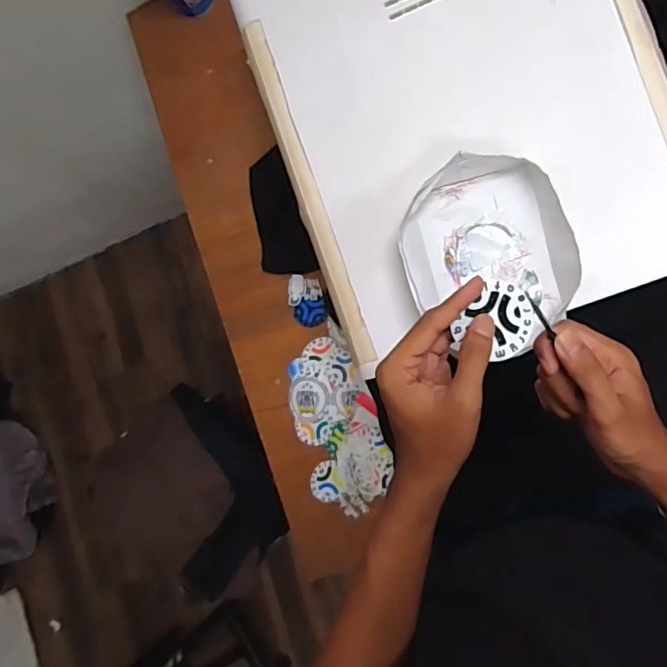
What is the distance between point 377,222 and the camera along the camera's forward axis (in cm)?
57.0

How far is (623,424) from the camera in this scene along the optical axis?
0.343 metres

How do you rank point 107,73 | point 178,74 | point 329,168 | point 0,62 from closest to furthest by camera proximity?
point 329,168 < point 178,74 < point 0,62 < point 107,73

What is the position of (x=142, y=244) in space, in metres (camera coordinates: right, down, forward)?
(-0.596, -0.281, 1.763)

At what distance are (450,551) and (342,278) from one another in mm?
326

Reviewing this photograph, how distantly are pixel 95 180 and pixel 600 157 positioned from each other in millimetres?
1868

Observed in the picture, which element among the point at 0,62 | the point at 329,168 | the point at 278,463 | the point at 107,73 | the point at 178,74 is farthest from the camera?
the point at 107,73

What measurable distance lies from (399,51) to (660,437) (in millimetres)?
465

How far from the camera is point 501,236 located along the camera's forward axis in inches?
20.80

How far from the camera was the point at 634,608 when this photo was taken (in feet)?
1.211

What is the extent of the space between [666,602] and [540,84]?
18.98 inches

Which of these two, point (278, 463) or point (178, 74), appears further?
point (178, 74)

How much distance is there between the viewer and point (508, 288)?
362 millimetres

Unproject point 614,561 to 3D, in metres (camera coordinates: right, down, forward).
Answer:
(0.225, 0.183, 0.396)

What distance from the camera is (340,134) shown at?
1.923ft

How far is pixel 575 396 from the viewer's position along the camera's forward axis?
371 mm

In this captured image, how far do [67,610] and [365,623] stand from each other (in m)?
1.760

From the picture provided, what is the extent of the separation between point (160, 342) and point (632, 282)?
1540mm

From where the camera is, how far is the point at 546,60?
51.9 cm

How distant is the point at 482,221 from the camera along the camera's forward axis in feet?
1.758

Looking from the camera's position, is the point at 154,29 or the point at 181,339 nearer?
the point at 154,29

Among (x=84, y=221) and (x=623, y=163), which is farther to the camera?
(x=84, y=221)

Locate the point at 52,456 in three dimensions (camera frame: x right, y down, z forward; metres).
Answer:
(-0.920, 0.408, 1.868)
